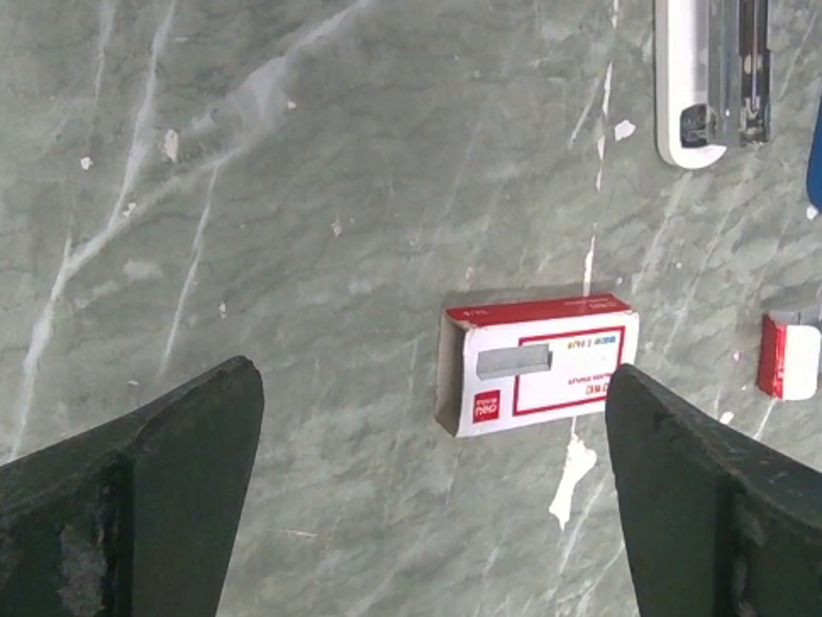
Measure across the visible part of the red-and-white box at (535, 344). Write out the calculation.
Real size ≈ 4.0 cm
Opposite edges: (532, 302), (542, 421)
Size in pixels = √((542 − 532)² + (421 − 302)²) = 119 px
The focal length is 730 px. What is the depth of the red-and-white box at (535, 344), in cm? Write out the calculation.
Depth = focal length × real size ÷ size in pixels = 730 × 4.0 ÷ 119 = 24.5 cm
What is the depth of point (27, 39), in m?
0.16
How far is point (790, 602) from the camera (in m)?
0.07
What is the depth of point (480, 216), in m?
0.23
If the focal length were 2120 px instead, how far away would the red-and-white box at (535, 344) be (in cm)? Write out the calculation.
Depth = focal length × real size ÷ size in pixels = 2120 × 4.0 ÷ 119 = 71.3 cm
